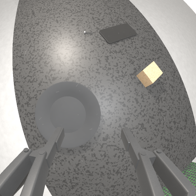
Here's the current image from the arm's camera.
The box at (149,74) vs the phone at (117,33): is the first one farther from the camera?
No.

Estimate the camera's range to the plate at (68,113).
About 296 mm.

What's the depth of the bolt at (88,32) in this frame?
About 357 mm.

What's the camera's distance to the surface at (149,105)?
About 341 mm.

